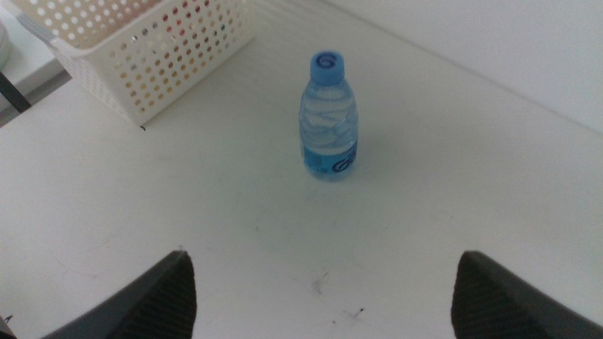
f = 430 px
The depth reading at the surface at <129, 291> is 9.2 centimeters.
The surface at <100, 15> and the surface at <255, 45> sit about 22.6 centimeters from each other.
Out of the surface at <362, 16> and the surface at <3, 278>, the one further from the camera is the surface at <362, 16>.
